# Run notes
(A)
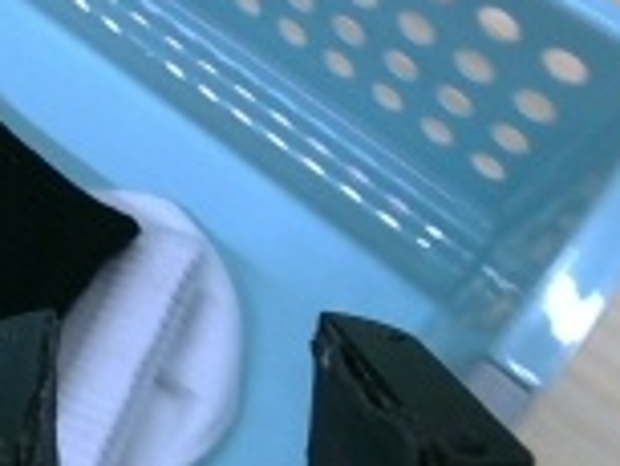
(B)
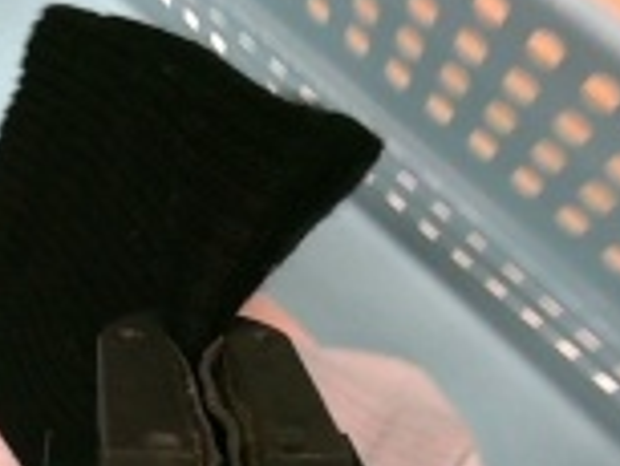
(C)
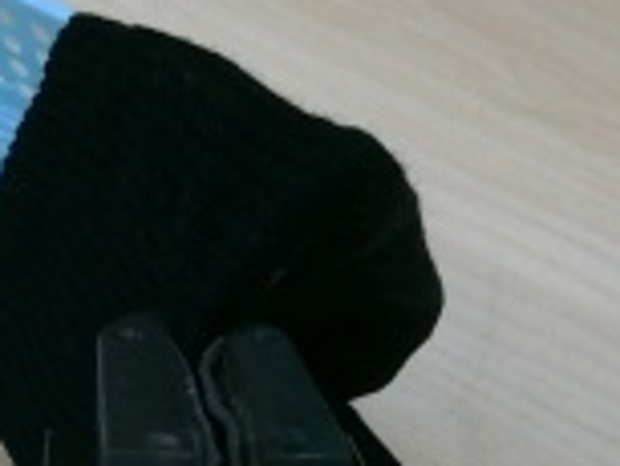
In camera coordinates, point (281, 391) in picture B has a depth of 89 mm.
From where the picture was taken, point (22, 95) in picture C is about 342 mm away.
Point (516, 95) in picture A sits 204 mm from the camera.
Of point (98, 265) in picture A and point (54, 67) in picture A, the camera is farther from point (54, 67) in picture A.
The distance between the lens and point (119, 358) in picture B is 92 mm.
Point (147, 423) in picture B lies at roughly 79 mm from the camera.
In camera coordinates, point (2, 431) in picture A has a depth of 72 mm.
